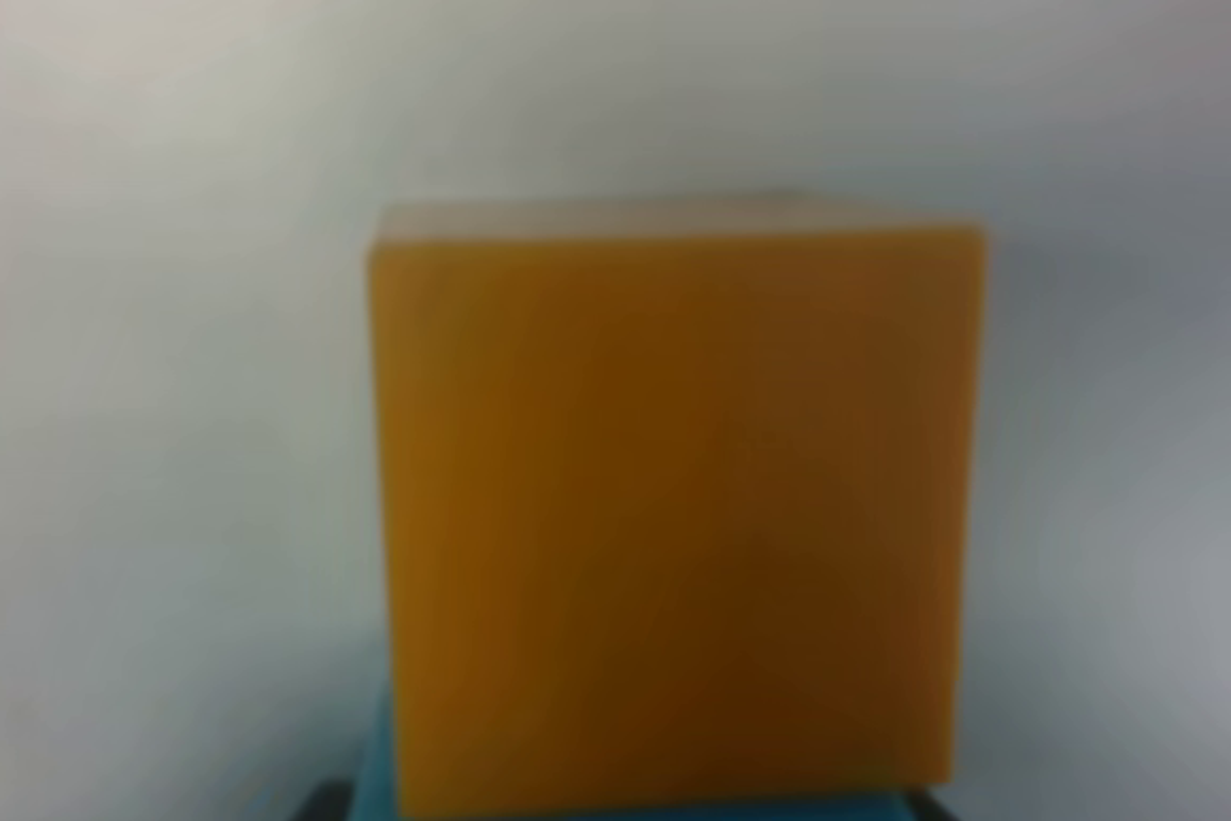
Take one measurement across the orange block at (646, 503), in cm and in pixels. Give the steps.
True size ≈ 4.0 cm
Opposite edges: (385, 515), (965, 489)
Size in pixels = sqrt((965 - 385)^2 + (515 - 489)^2) = 581 px
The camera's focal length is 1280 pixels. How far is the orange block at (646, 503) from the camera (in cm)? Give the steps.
Depth = focal length * true size / size in pixels = 1280 * 4.0 / 581 = 8.8 cm
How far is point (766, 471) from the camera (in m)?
0.087
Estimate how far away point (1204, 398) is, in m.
0.132
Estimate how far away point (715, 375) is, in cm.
8.4
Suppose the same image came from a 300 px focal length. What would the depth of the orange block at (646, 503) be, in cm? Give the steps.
Depth = focal length * true size / size in pixels = 300 * 4.0 / 581 = 2.1 cm
